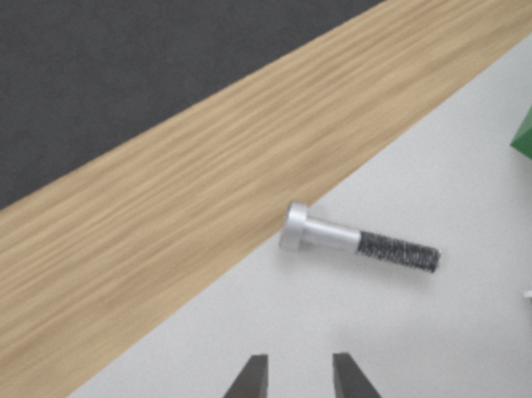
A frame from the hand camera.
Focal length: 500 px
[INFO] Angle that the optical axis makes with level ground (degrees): 73
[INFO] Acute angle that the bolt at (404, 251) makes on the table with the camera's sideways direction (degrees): 14
